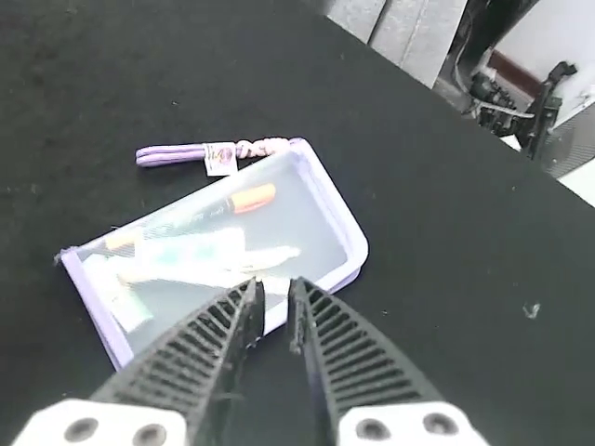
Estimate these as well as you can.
does the table at (446, 185) sit closer to the lens than the point at (545, 425) does
Options: No | Yes
Answer: No
The point at (254, 32) — depth?
Options: 0.446 m | 0.920 m
Answer: 0.446 m
Depth estimate for the point at (321, 76), please.
Options: 0.271 m | 0.731 m | 0.445 m
Answer: 0.445 m
Would you say the point at (485, 140) or the point at (48, 167) is farther from the camera?
Options: the point at (485, 140) | the point at (48, 167)
Answer: the point at (485, 140)
